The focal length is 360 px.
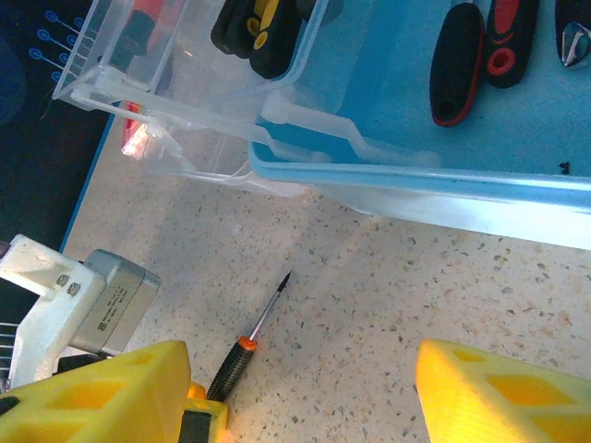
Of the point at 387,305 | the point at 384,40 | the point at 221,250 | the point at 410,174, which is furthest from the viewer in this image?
the point at 221,250

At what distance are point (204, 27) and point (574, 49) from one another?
0.16 m

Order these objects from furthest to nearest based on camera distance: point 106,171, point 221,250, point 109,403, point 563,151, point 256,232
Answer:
point 106,171
point 221,250
point 256,232
point 563,151
point 109,403

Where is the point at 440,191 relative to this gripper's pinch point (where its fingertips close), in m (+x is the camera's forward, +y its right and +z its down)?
(0.002, 0.037, -0.044)

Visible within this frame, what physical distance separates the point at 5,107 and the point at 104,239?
13.01 inches

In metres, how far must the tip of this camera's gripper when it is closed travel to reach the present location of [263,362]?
0.13

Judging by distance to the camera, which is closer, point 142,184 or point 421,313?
point 421,313

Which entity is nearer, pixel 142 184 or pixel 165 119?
pixel 165 119

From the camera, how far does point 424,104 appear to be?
18.7 centimetres

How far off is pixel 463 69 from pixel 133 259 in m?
0.35

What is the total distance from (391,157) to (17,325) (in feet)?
2.41

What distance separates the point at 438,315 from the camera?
0.15m

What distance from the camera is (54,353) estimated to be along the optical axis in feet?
0.50

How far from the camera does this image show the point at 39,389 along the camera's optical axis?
66 millimetres

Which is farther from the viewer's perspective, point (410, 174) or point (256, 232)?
point (256, 232)

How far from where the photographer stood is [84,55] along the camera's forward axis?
23.6 cm

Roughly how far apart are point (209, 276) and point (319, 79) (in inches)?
7.89

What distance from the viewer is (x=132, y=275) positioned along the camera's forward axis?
0.549ft

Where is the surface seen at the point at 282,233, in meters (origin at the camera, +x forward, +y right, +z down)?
(0.237, -0.010, 0.005)

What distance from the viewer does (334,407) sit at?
0.17m

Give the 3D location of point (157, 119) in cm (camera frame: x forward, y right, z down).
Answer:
(18.7, -7.2, -5.5)

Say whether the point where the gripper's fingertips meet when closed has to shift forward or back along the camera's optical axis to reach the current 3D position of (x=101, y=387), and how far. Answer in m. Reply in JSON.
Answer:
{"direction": "back", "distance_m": 0.023}

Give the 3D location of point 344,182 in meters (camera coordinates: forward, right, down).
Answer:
(0.119, 0.016, -0.014)

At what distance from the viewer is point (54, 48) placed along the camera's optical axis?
2.051 feet

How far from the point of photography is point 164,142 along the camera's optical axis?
8.08 inches

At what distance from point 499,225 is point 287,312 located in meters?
0.13

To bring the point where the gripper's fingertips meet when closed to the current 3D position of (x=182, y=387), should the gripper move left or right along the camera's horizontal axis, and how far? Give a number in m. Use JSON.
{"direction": "left", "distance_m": 0.030}
